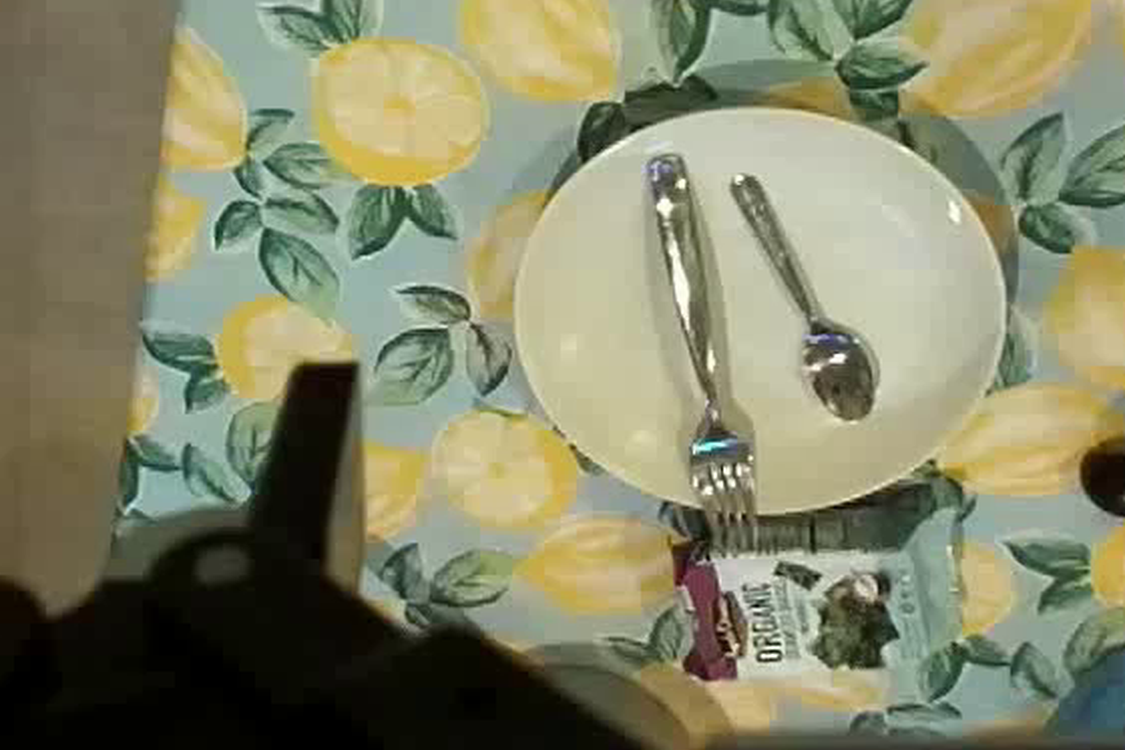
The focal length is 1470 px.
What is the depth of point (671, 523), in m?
0.761
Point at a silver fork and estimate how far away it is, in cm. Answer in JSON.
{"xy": [694, 326], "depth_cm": 68.8}
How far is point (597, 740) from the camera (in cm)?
8.8
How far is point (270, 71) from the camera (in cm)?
66.4
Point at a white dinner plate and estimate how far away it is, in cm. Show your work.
Position in the image: (919, 276)
Opposite edges: (515, 312), (1007, 312)
Span in pixels = 1007 − 515 = 492 px
True span ≈ 22.0 cm
Depth = focal length × true span ÷ span in pixels = 1470 × 22.0 ÷ 492 = 65.7 cm
